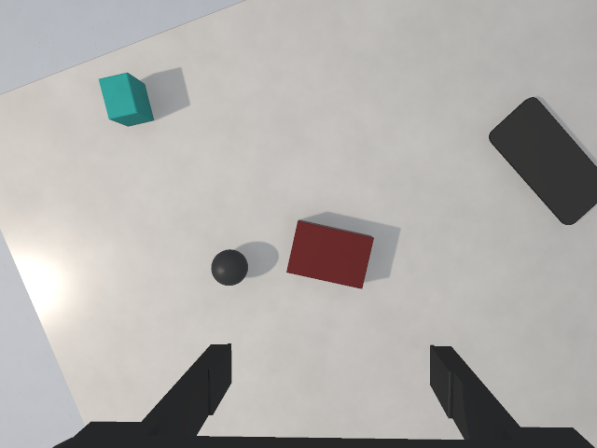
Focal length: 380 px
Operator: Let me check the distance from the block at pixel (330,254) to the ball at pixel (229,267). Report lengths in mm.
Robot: Roughly 116 mm.
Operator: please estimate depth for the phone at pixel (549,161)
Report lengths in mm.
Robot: Roughly 442 mm.
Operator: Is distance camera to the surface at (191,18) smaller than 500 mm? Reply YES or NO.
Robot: NO.
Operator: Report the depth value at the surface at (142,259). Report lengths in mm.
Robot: Roughly 487 mm.
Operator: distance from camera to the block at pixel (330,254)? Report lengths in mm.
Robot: Roughly 441 mm.
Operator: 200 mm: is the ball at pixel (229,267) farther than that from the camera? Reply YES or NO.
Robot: YES.
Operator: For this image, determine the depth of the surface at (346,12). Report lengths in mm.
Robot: Roughly 454 mm.
